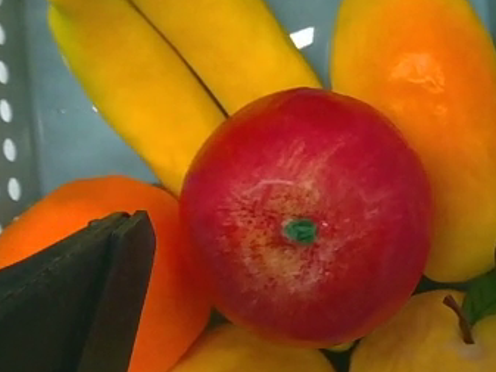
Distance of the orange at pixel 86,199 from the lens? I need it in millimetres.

Approx. 199mm.

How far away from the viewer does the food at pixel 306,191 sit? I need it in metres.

Approx. 0.161m.

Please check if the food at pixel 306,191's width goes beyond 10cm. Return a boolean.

False

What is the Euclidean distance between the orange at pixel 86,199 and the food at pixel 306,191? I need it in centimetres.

Approx. 8.1cm.

